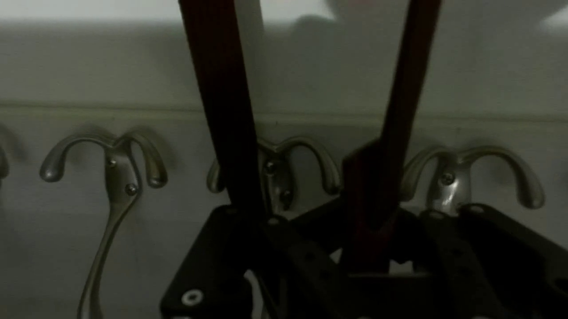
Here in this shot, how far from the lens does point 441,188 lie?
0.574ft

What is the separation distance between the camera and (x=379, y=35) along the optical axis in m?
0.18

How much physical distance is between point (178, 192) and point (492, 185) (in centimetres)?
17.6

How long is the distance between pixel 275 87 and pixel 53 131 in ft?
0.44

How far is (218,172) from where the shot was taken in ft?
0.56

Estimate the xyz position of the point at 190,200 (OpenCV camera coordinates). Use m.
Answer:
(-0.058, 0.023, 0.195)

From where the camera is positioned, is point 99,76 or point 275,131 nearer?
point 275,131

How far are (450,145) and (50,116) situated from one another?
0.735ft

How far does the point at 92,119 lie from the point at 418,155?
181 mm

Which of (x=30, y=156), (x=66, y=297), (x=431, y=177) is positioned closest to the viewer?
(x=431, y=177)

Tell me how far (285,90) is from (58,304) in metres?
0.22

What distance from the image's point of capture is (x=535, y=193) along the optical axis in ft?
0.51

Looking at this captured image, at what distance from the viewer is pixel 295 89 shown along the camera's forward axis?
0.620 ft

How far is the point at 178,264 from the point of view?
212 mm

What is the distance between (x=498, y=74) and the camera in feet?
0.58

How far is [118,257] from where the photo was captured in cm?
21.5

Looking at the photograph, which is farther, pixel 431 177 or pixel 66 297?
pixel 66 297

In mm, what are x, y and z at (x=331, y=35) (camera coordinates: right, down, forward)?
(25, -70, 179)

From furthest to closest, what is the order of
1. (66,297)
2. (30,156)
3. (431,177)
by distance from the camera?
1. (66,297)
2. (30,156)
3. (431,177)

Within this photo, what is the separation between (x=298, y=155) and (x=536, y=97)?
0.13 metres

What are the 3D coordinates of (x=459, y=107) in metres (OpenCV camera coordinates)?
(0.098, -0.030, 0.183)

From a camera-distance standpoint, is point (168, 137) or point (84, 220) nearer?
point (168, 137)

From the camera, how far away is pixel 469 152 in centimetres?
16.8
